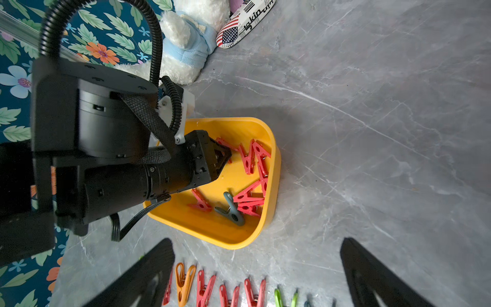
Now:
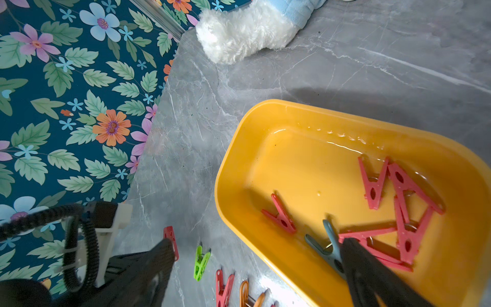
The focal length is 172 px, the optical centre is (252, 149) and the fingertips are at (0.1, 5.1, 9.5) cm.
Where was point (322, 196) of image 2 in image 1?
[224, 178]
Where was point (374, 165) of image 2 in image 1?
[245, 147]
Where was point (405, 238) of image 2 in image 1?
[263, 183]
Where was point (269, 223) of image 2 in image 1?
[194, 211]
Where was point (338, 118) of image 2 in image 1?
[224, 121]
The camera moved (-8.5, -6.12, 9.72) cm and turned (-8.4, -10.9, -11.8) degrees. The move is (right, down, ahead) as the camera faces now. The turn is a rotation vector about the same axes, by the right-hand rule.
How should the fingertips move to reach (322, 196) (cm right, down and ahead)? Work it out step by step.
In image 1: (224, 178)
Lens distortion: small
Without the rotation = (224, 178) rotated by (8.4, 10.9, 11.8) degrees = (254, 150)
Shift in x = 254 - 322 = -68 px
Pixels from centre = 254 - 252 = 2 px
Depth = (focal length * move right - pixels from centre * move ahead) / shift = (172 * (-8.5) - 2 * 9.72) / (-68) = (-1462 - 19.44) / (-68) = -1481.44 / (-68) = 21.8 cm
Right of the camera ≈ 8.8 cm
Down from the camera ≈ 5.5 cm
Offset = (right, down, depth) - fingertips = (8.8, 5.5, 21.8) - (0.1, 5.1, 9.5) = (8.7, 0.4, 12.3) cm
Between the fingers? no
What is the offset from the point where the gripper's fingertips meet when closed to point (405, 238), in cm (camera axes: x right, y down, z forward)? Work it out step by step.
In image 1: (263, 183)
Lens distortion: small
Without the rotation = (263, 183) rotated by (8.4, 10.9, 11.8) degrees = (291, 163)
Shift in x = 291 - 405 = -114 px
Pixels from centre = 291 - 252 = 39 px
Depth = (focal length * move right - pixels from centre * move ahead) / shift = (172 * (-8.5) - 39 * 9.72) / (-114) = (-1462 - 379.08) / (-114) = -1841.08 / (-114) = 16.1 cm
Right of the camera ≈ 14.3 cm
Down from the camera ≈ 7.8 cm
Offset = (right, down, depth) - fingertips = (14.3, 7.8, 16.1) - (0.1, 5.1, 9.5) = (14.2, 2.7, 6.6) cm
Between the fingers? no
